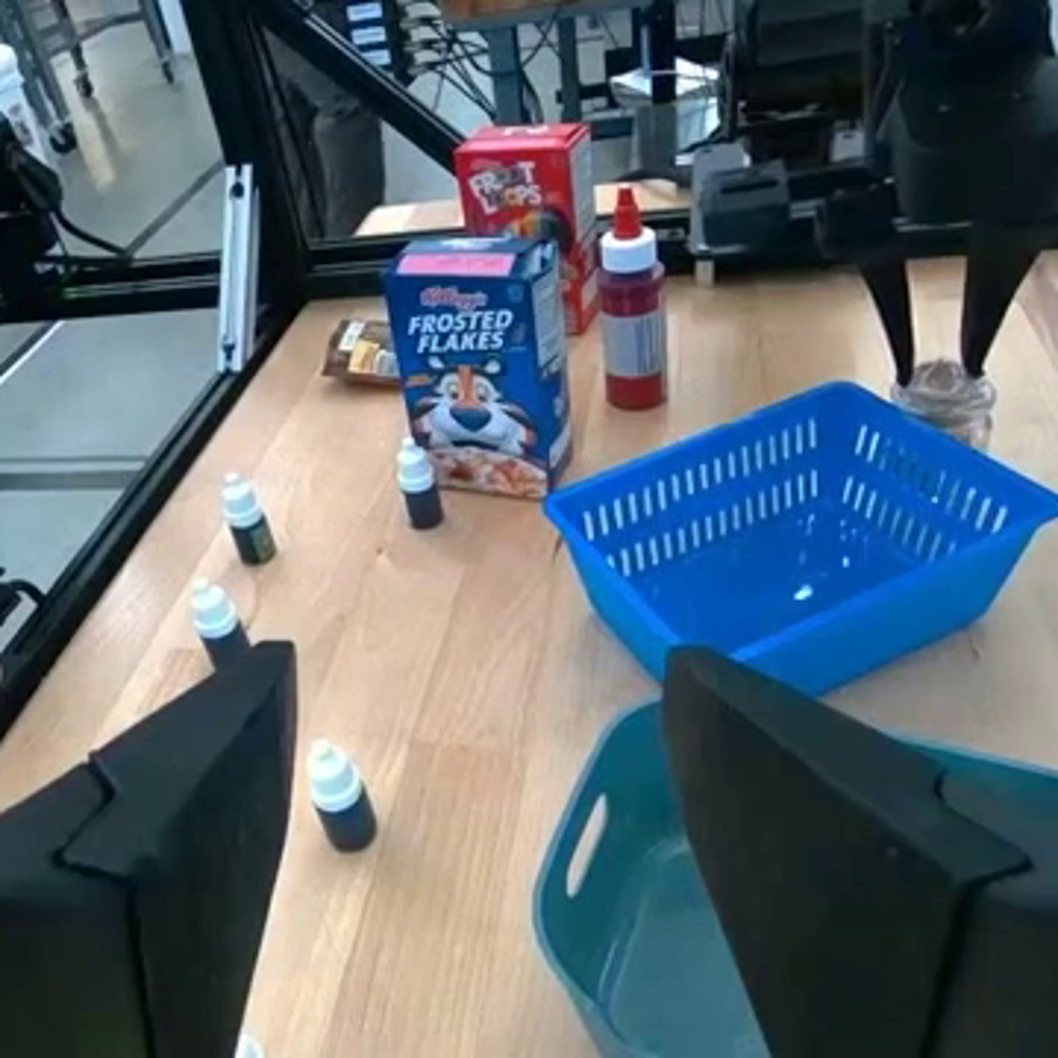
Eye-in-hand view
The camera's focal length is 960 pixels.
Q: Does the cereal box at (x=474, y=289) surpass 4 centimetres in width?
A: yes
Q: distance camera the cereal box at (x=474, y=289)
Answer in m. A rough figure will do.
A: 0.43 metres
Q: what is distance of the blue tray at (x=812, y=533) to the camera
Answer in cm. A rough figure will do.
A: 43 centimetres
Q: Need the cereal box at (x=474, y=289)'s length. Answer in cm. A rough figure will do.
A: 13 centimetres
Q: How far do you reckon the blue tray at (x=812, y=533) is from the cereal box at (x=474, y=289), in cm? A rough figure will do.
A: 19 centimetres
